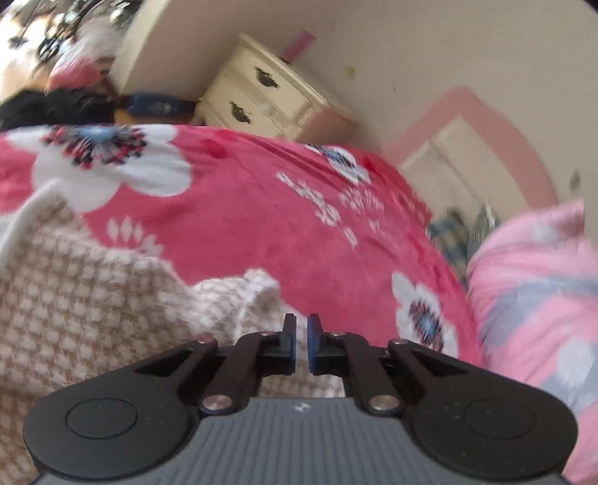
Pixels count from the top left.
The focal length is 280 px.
<question>What distance is point x=423, y=161 from the camera at (cm)? Answer in a sentence.</question>
<answer>The z-distance from the camera to point x=423, y=161 is 104.5 cm.</answer>
<question>Am I right that point x=429, y=216 is closer to the camera than point x=174, y=473, or not? (Y/N)</question>
<answer>N</answer>
<question>Guess how far point x=325, y=33 is from the lens. In cm, please. Answer in a sentence.</question>
<answer>The range from the camera to point x=325, y=33 is 117.7 cm.</answer>
<question>Can you tell how far point x=72, y=122 is from the camera (cm)? Answer in a sentence.</question>
<answer>The picture puts point x=72, y=122 at a depth of 42.6 cm.</answer>
<question>Is point x=262, y=99 nearer to the point the photo was taken from than point x=282, y=191? (Y/N)</question>
<answer>N</answer>
